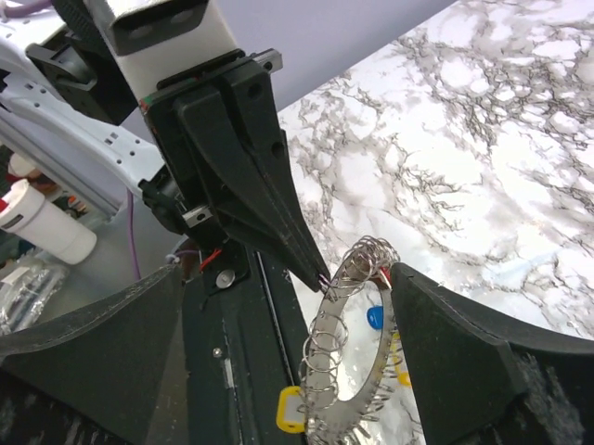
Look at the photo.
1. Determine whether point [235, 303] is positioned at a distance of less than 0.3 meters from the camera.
No
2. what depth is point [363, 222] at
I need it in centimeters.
45.8 centimeters
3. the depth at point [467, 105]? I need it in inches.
19.6 inches
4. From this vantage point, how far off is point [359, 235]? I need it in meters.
0.449 meters
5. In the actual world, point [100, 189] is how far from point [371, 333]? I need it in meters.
0.648 meters
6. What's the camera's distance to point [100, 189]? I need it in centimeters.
75.4 centimeters
